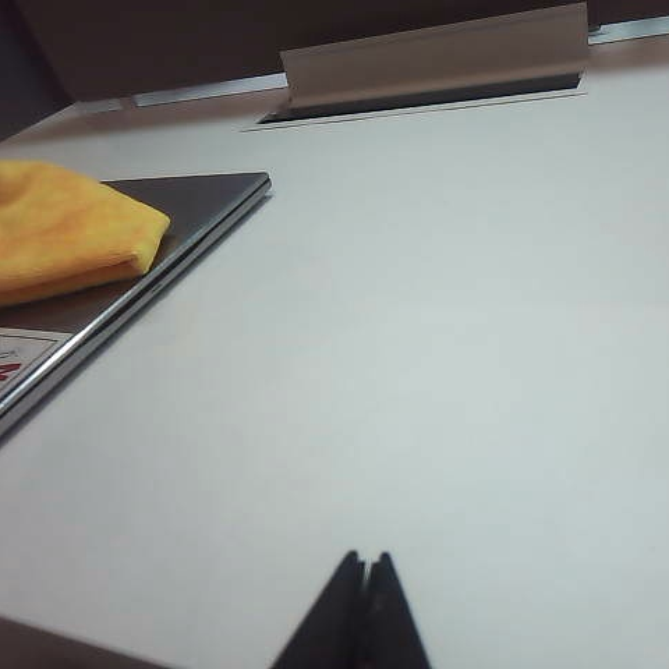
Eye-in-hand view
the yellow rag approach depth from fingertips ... 0.346 m.
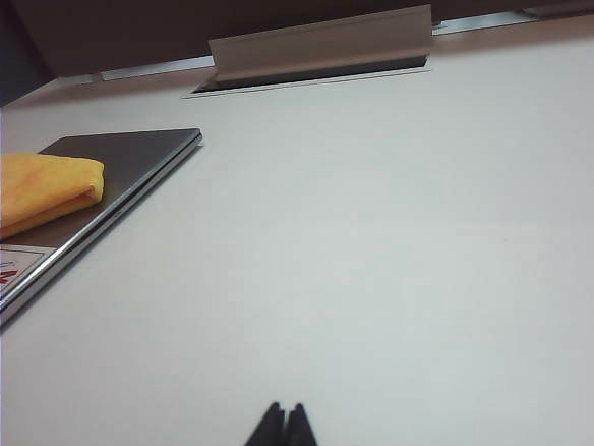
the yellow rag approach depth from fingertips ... 0.318 m.
